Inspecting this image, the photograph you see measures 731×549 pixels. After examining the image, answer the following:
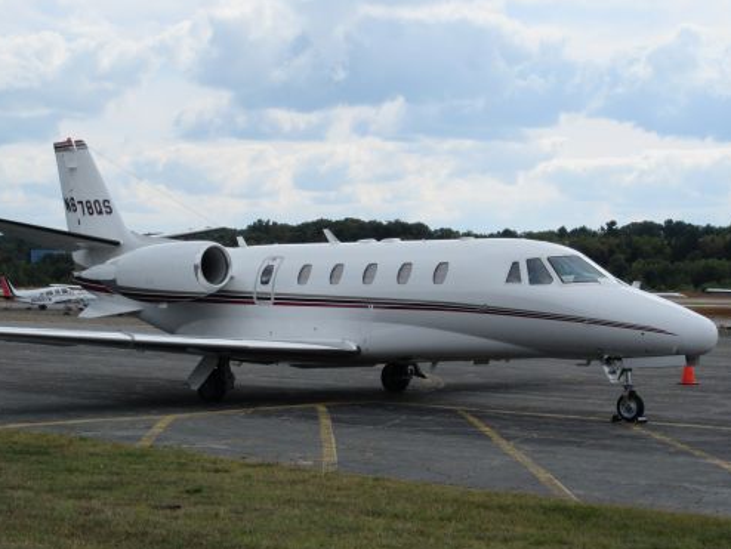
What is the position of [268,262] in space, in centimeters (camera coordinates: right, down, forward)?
(-184, -22, 2261)

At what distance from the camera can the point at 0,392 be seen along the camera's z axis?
22261 millimetres

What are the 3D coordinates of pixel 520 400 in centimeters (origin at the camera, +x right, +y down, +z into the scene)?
(269, 219, 2082)

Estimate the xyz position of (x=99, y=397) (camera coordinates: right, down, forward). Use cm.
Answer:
(-485, 224, 2159)

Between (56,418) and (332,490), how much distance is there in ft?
28.2

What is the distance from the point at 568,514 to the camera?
9.40 m

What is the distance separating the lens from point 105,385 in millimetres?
24205

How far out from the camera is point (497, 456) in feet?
44.7

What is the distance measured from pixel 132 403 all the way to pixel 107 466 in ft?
29.7

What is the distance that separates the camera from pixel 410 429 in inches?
645

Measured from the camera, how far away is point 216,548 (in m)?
7.79

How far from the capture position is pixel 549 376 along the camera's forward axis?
2644 centimetres

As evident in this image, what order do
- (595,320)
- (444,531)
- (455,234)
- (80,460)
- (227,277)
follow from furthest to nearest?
(455,234)
(227,277)
(595,320)
(80,460)
(444,531)

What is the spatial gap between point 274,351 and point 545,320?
4.58 metres

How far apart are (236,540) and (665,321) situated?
1027 cm

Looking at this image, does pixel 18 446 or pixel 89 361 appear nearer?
pixel 18 446

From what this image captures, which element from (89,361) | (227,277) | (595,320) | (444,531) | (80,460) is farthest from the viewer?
(89,361)

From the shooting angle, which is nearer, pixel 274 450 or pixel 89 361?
pixel 274 450

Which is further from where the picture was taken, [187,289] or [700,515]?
[187,289]

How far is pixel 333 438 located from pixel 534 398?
670cm

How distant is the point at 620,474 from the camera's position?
1233 cm

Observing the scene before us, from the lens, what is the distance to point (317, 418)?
59.0 ft

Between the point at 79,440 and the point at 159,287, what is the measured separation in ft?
29.7
